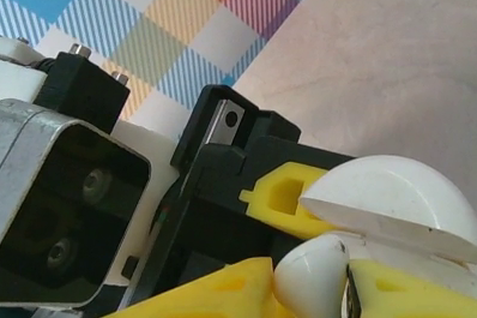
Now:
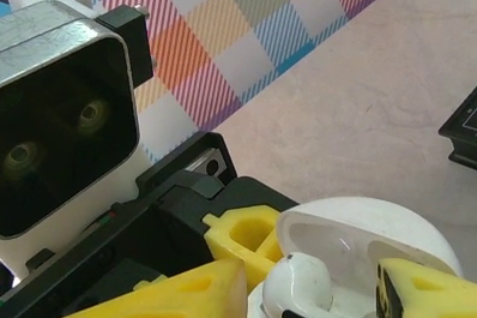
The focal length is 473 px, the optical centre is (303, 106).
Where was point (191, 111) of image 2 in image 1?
[248, 19]
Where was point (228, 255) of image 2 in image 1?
[271, 222]
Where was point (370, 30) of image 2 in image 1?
out of view
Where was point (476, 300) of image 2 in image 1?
on the gripper
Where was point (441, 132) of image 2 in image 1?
out of view
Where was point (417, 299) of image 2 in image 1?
on the gripper
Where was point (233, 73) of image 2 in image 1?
out of view
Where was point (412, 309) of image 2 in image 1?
on the gripper
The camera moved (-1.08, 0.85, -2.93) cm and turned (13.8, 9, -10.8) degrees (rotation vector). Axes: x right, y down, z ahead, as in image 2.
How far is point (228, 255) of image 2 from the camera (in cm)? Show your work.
Match in image 1: (271, 222)
Lens distortion: small
With the camera's turn undone = (271, 222) rotated by (-13.8, -9, 10.8) degrees = (152, 341)
Parallax in y = 341 - 255 = 86 px
Pixels from centre = 341 - 106 = 235 px
Depth = (focal length * move down - pixels from centre * move ahead) / parallax = (473 * 0.85 - 235 * (-2.93)) / 86 = (402.05 - (-688.55)) / 86 = 1090.6 / 86 = 12.7 cm
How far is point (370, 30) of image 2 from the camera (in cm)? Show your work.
Match in image 1: out of view, so can't triangulate
Estimated depth: about 78.0 cm
